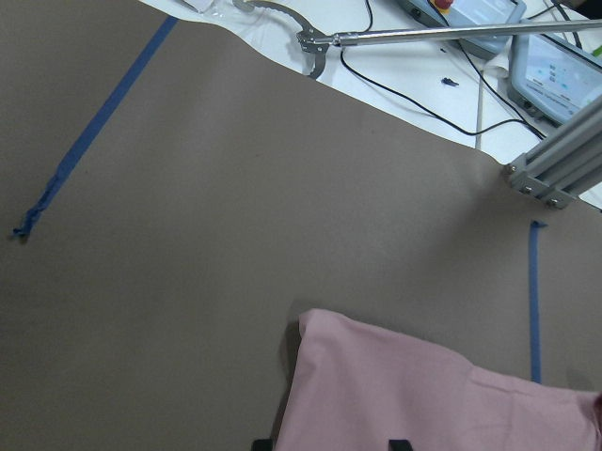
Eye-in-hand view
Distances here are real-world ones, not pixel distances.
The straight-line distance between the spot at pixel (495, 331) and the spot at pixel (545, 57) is 23 inches.
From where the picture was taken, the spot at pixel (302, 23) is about 23 inches away.
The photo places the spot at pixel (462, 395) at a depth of 13 inches.
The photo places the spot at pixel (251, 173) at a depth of 14 inches.
